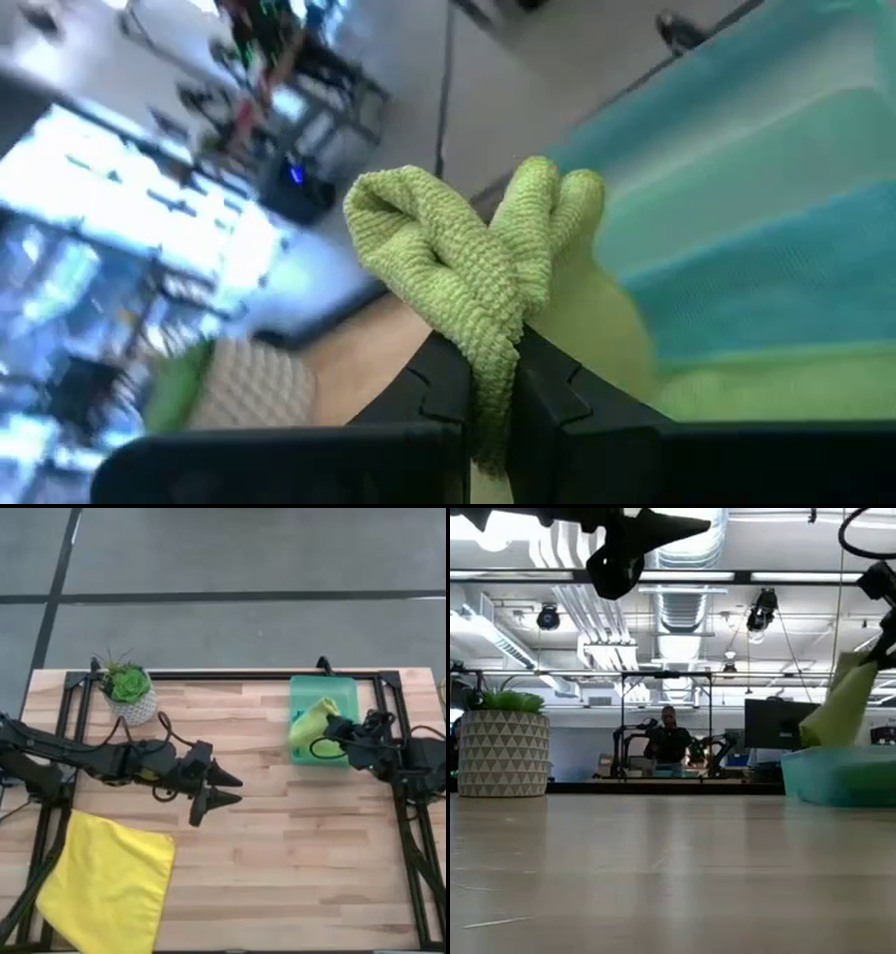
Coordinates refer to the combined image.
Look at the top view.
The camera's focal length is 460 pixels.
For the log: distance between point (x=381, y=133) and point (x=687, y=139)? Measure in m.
3.35

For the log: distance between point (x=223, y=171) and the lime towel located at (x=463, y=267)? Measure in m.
4.16

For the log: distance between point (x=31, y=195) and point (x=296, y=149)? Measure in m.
1.92

